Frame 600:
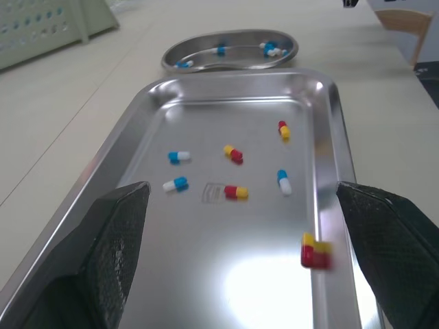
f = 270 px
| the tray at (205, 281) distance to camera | 17.6 cm |
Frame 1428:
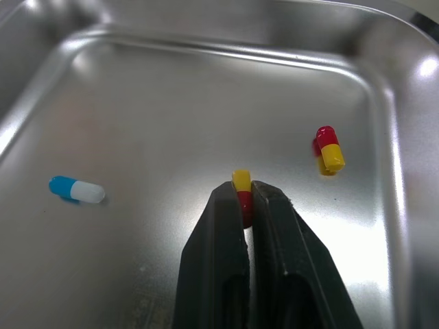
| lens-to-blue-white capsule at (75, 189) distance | 10.0 cm |
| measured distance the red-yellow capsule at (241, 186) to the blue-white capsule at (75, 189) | 6.3 cm |
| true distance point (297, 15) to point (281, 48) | 1.7 cm |
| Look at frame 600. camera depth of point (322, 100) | 25.8 cm |
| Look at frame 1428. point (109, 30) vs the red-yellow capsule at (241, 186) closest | The red-yellow capsule at (241, 186) |
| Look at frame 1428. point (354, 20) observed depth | 12.6 cm |
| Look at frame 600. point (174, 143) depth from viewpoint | 27.7 cm |
